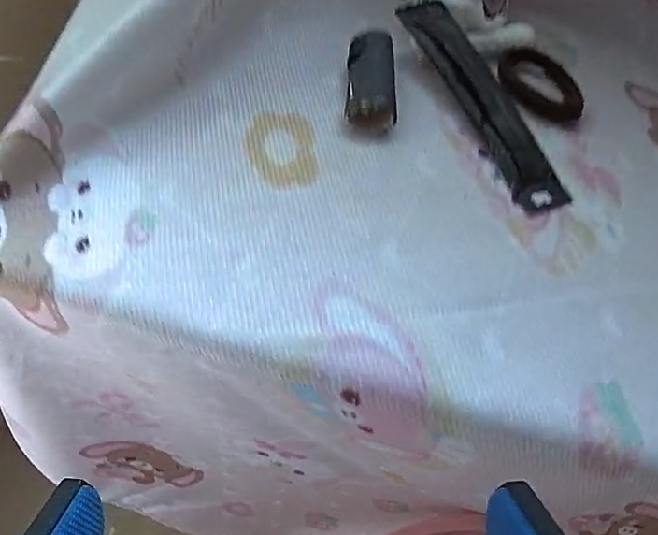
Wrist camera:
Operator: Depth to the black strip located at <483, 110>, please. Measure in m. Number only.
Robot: 0.196
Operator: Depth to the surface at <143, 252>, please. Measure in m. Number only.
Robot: 0.163
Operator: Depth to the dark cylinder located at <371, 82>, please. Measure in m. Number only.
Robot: 0.197
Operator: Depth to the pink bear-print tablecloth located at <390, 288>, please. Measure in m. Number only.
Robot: 0.162
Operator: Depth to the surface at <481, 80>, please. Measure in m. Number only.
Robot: 0.201
